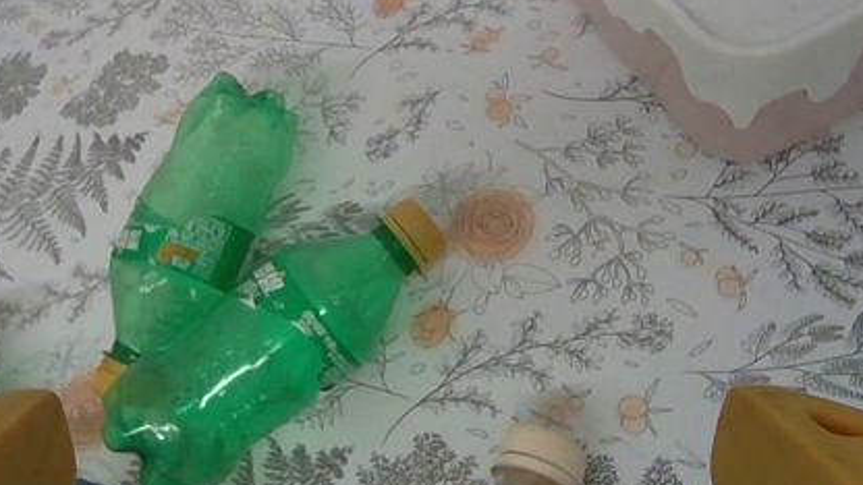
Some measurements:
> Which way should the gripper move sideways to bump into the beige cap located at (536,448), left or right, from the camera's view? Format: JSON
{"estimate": "right"}
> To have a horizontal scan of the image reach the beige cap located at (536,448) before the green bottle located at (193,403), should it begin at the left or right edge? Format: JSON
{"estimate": "right"}
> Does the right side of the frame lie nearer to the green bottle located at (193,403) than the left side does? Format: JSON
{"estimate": "no"}
